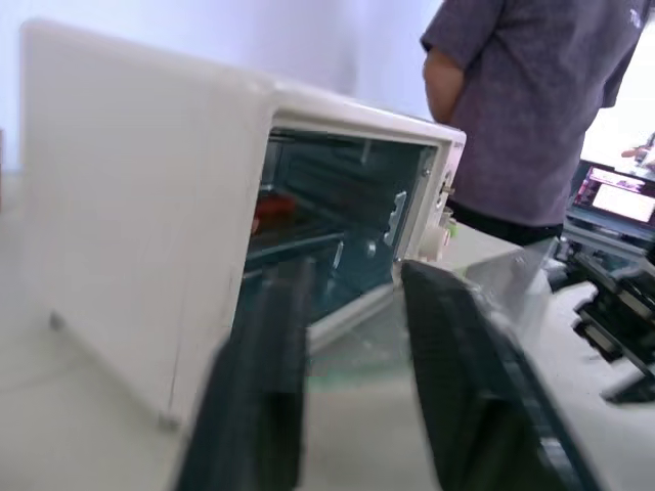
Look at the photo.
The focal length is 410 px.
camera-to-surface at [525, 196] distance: 905 millimeters
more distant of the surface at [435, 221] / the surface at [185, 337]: The surface at [435, 221]
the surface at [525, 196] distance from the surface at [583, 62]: 299 millimeters
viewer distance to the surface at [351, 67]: 922 millimeters
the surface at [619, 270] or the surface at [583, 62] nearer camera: The surface at [619, 270]
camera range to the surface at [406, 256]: 441 millimeters
